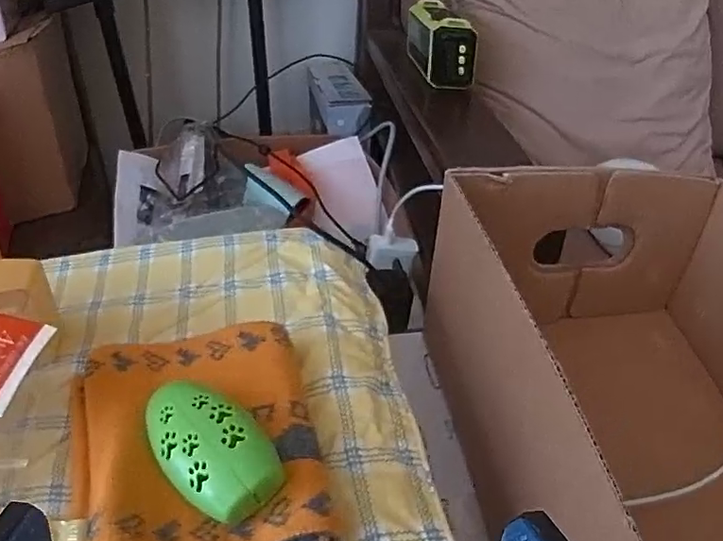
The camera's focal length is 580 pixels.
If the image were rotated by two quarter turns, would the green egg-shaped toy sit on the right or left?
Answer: right
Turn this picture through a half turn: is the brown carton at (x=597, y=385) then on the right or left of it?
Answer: left
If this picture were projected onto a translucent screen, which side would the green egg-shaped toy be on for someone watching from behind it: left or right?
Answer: right
